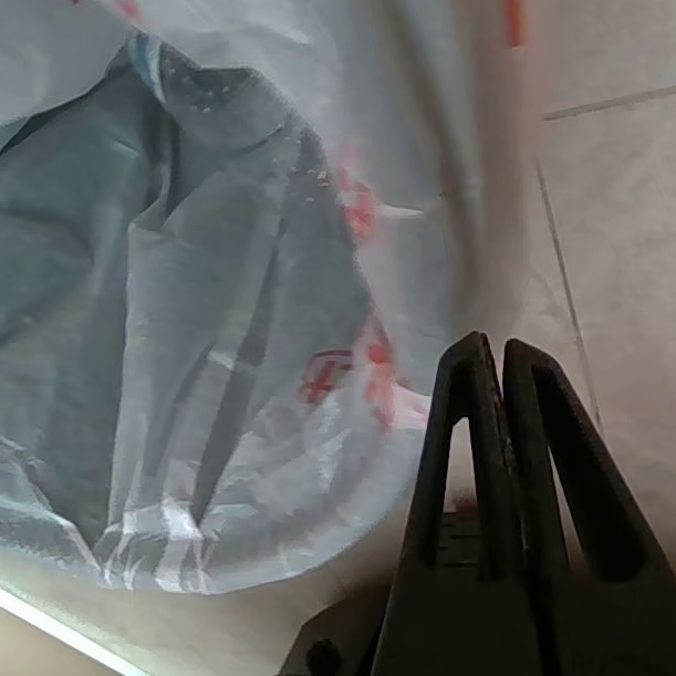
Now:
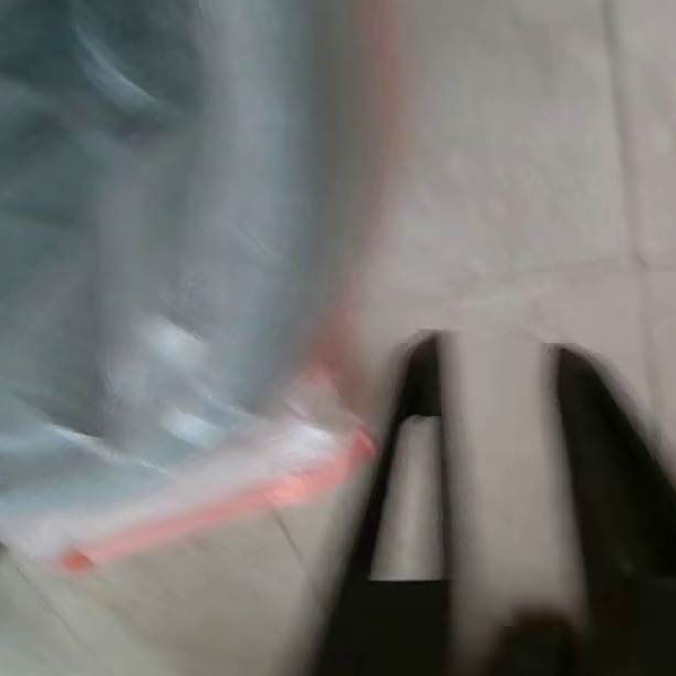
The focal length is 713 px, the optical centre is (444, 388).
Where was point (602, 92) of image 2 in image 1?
out of view
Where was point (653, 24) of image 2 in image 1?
out of view
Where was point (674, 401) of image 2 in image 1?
[585, 279]
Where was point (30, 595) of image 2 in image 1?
hidden
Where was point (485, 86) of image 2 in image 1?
out of view
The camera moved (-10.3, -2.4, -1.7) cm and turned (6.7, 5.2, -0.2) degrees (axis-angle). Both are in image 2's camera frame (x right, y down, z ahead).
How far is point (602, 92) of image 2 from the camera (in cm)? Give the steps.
Match in image 1: out of view, so can't triangulate
Depth ≈ 36.5 cm
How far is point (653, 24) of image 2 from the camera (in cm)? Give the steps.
Match in image 1: out of view, so can't triangulate
Depth ≈ 34.3 cm
